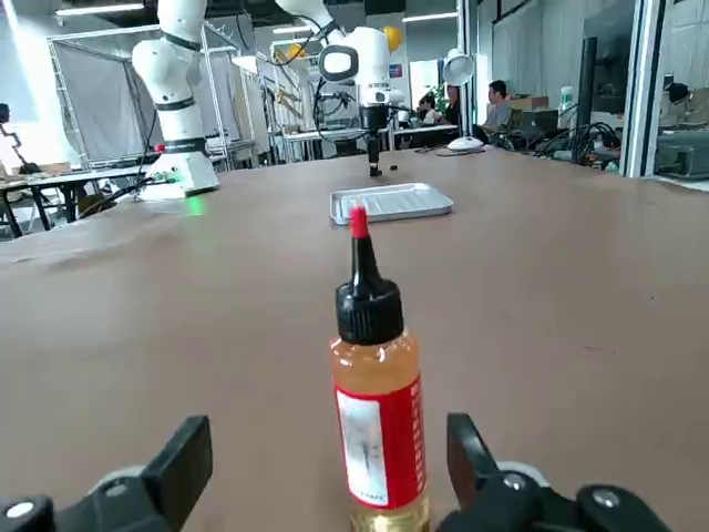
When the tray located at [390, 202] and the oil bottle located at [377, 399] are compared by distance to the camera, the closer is the oil bottle.
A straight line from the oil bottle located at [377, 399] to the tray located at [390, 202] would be 672 millimetres long.
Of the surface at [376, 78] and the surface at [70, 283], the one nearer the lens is the surface at [70, 283].
